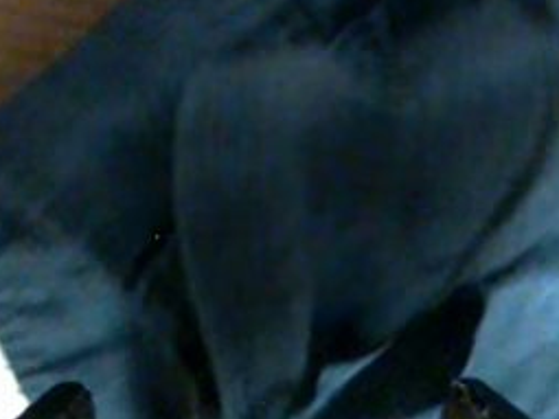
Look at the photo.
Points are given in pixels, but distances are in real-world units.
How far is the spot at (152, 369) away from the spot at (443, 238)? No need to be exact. 6 centimeters
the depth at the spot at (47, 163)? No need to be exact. 12 centimeters
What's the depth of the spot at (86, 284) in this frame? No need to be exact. 12 centimeters
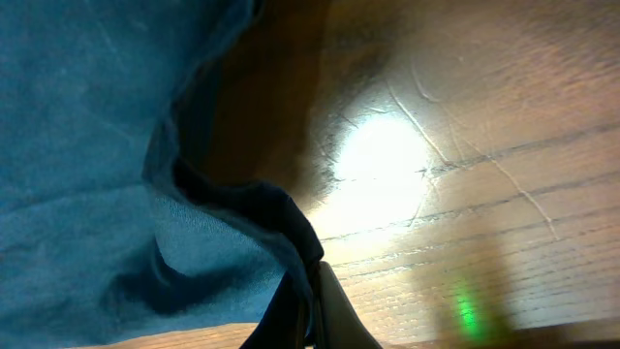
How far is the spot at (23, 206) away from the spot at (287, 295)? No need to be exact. 14 centimeters
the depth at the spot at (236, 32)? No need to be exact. 9 centimeters
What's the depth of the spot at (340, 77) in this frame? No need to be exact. 10 centimeters
